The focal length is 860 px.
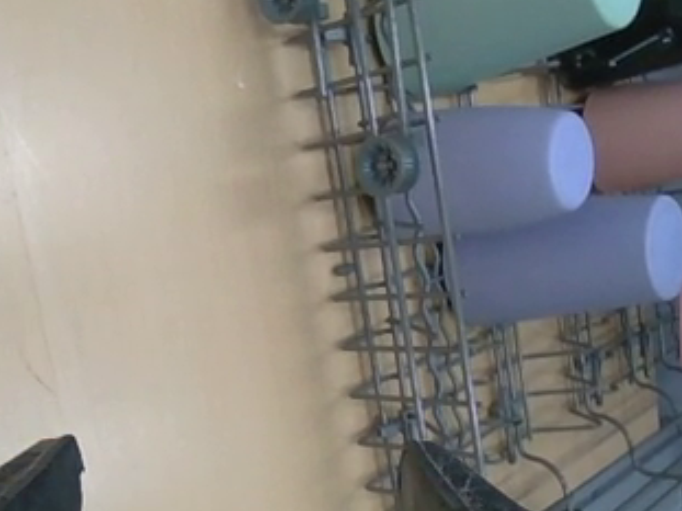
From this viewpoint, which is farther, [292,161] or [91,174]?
[292,161]

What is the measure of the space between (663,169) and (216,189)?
37.9 centimetres

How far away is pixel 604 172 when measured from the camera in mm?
692

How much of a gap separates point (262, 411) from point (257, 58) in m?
0.188

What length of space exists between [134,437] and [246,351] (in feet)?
0.265

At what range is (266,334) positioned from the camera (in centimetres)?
46.3

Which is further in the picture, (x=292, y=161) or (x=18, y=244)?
(x=292, y=161)

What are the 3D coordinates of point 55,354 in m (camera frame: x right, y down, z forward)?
(-0.127, 0.044, 0.371)

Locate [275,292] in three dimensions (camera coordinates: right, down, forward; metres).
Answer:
(-0.037, 0.021, 0.469)

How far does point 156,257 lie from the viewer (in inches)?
16.31

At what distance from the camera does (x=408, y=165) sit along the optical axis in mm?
418

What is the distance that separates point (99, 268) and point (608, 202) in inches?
11.45

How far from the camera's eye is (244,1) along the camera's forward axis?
18.33 inches

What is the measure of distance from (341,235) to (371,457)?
13.6cm

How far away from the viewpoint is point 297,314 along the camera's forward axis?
48.1 centimetres

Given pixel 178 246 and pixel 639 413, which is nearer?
pixel 178 246

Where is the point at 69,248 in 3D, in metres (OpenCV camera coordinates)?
(-0.122, -0.003, 0.379)

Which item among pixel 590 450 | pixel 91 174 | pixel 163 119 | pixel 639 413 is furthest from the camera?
pixel 639 413

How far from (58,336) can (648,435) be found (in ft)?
1.957

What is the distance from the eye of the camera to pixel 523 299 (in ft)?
1.764

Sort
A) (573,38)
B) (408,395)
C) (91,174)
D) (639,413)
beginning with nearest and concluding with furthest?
(91,174), (573,38), (408,395), (639,413)

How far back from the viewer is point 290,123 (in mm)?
485

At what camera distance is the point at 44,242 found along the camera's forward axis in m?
0.371
